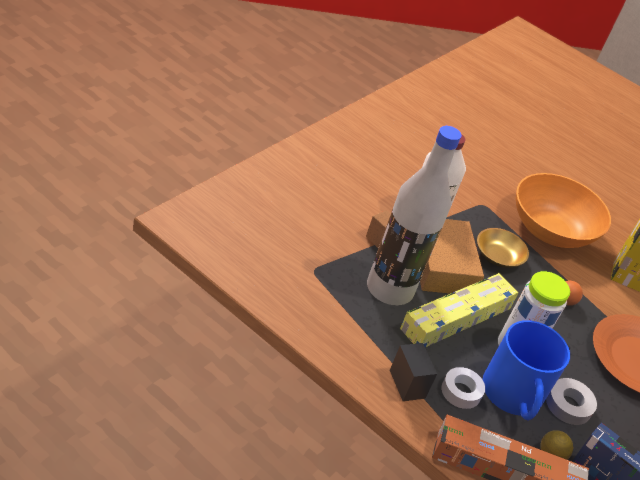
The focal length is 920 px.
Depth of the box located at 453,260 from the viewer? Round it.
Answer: 5 ft
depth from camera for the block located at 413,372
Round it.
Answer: 4 ft
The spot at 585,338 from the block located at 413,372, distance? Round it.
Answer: 1 ft
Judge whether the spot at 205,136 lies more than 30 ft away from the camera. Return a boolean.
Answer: false
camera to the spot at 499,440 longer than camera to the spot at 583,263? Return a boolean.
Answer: false
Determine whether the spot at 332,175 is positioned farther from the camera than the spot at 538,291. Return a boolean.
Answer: true
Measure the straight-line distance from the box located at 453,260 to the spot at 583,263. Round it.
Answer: 1 ft
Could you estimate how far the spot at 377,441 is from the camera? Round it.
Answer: 8 ft
